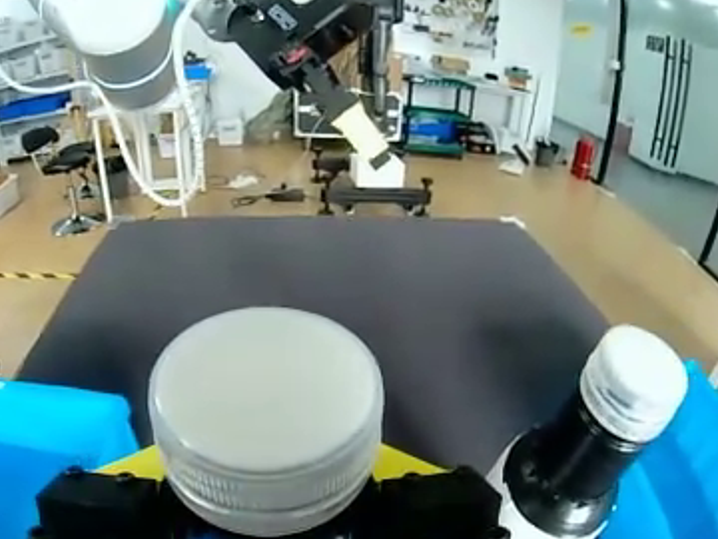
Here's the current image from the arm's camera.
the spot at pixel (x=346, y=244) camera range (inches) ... 23
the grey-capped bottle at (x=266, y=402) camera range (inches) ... 3
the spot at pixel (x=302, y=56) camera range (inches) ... 12
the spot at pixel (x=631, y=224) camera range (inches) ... 118
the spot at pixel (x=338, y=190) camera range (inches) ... 96
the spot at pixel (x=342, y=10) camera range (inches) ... 12
